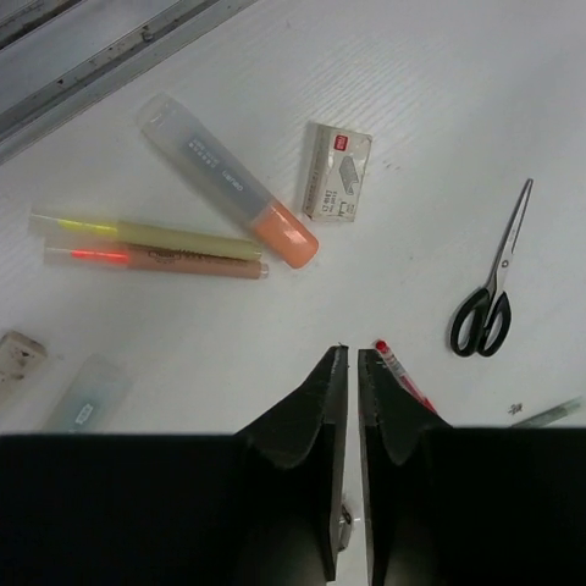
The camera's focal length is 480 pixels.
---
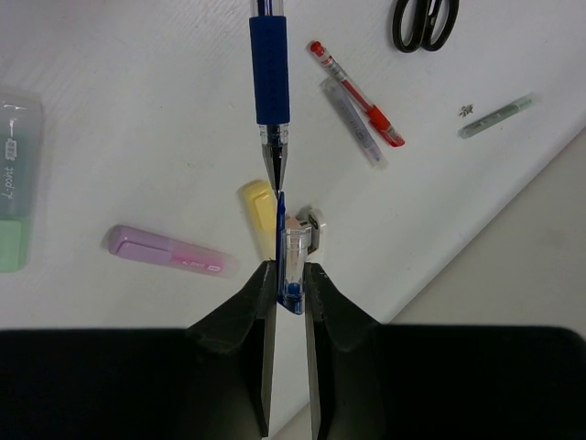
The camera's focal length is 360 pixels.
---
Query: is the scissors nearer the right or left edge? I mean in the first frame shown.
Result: Right.
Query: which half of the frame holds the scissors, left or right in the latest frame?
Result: Right.
